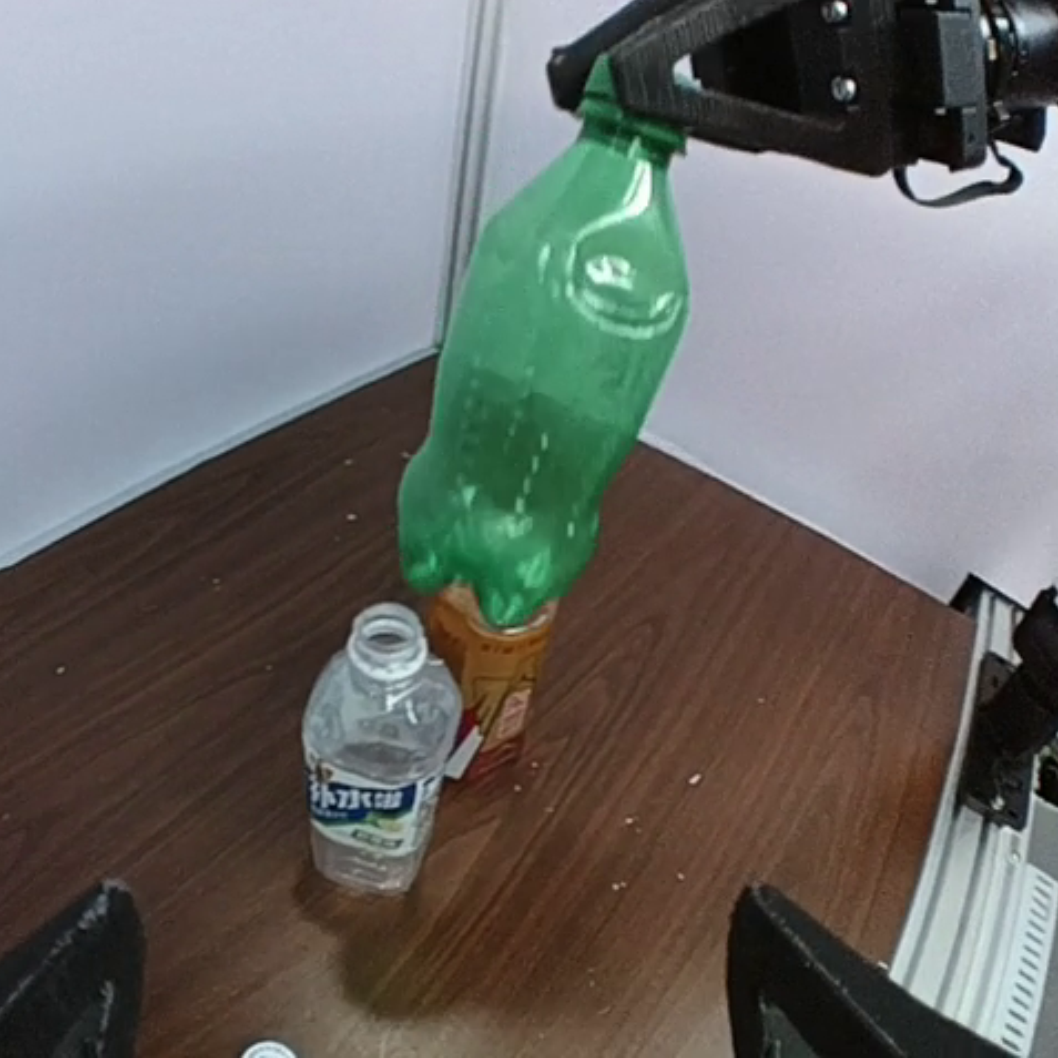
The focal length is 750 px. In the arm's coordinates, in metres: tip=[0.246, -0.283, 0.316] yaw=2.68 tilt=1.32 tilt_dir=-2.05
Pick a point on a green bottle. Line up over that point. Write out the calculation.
Green bottle: at (573, 304)
Spot straight below the gripper: below the image
Gap right in the image ≈ 0.029 m
Gap up in the image ≈ 0.130 m
Image right, in the arm's axes = (cos(yaw), sin(yaw)) = (cos(2.68), sin(2.68)) = (-0.895, 0.445)
Image up, in the arm's axes = (-sin(yaw), cos(yaw)) = (-0.445, -0.895)
Move = gap right × image right + gap up × image up = 0.029 × (-0.895, 0.445) + 0.130 × (-0.445, -0.895) = (-0.084, -0.103) m
Target = tip + move = (0.246, -0.283) + (-0.084, -0.103) = (0.162, -0.386) m
Length of the move = √((-0.084)² + (-0.103)²) = 0.133 m
Lined up to begin with (within 0.02 m)? 0.133 ≥ 0.02, so no
